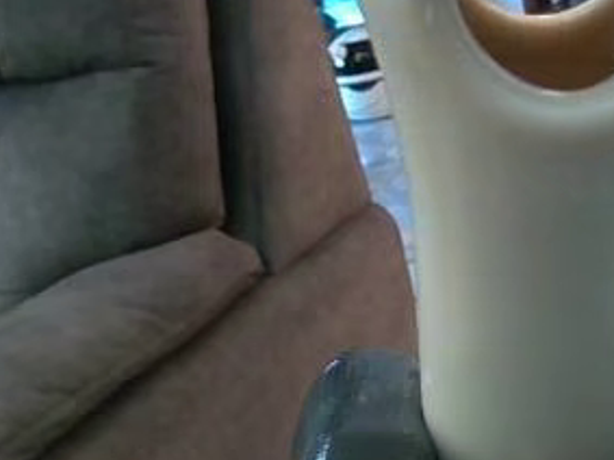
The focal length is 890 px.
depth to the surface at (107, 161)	90 cm.
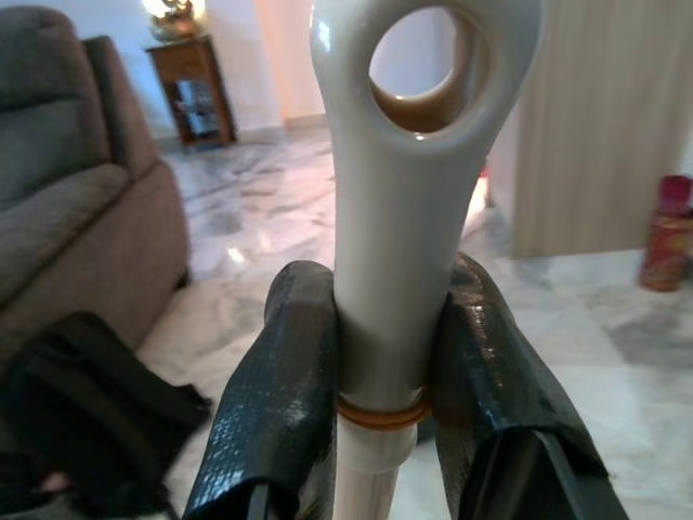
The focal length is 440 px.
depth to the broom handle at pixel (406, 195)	6 cm.
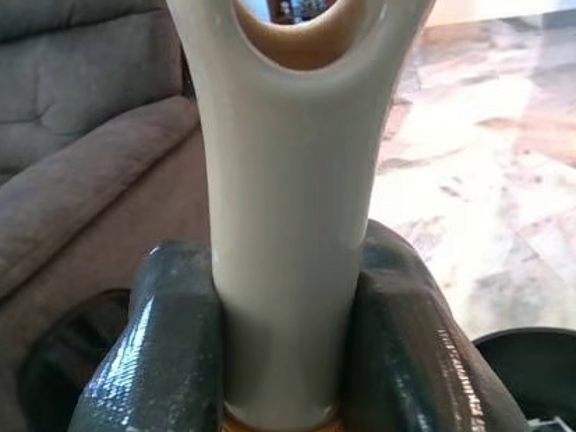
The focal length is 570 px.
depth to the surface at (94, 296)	90 cm.
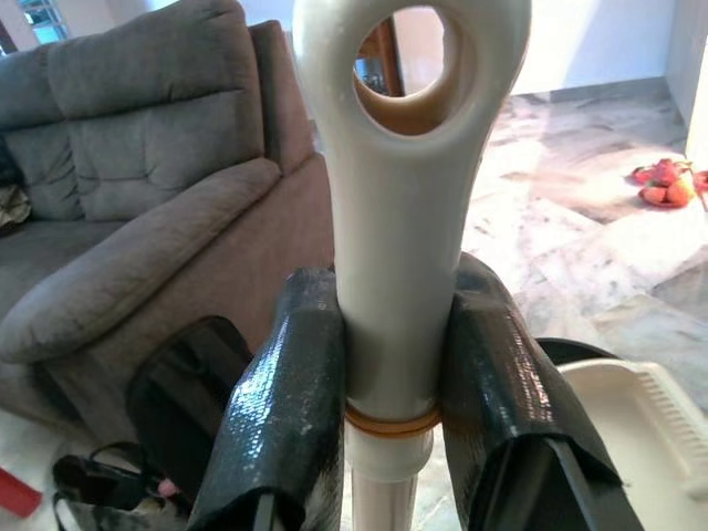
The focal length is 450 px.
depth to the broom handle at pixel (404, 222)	6 cm.
